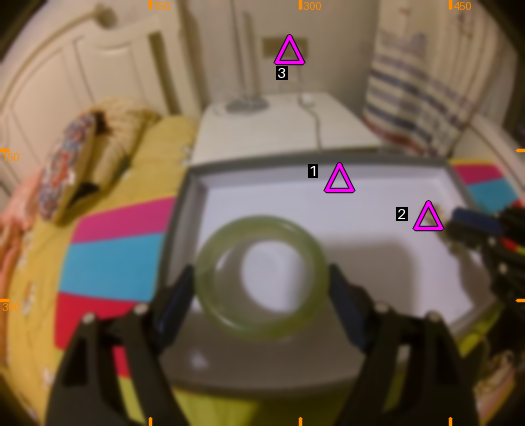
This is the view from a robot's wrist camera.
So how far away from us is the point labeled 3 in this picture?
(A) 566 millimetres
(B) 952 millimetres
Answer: (A) 566 millimetres
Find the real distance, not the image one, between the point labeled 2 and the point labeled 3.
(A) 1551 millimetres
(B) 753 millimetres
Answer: (B) 753 millimetres
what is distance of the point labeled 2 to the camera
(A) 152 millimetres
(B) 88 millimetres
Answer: (A) 152 millimetres
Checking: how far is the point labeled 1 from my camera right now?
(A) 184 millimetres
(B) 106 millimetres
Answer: (A) 184 millimetres
